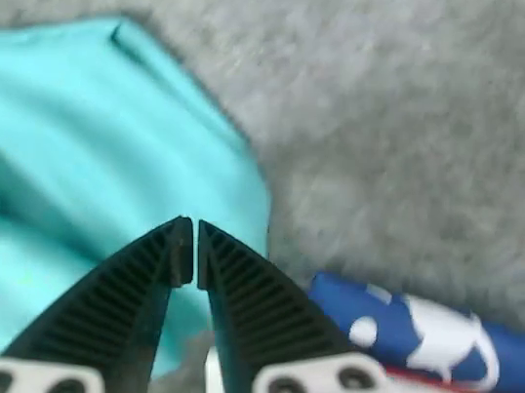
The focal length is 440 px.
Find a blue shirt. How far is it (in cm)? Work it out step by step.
Position in the image: (410, 325)
Edges: (408, 370), (430, 301)
Size in pixels = sqrt((430 - 408)**2 + (370 - 301)**2) = 72 px
True size ~ 2.6 cm
Depth = focal length * true size / size in pixels = 440 * 2.6 / 72 = 15.9 cm
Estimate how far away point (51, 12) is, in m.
0.13
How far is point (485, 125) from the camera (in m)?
0.14
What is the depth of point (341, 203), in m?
0.16
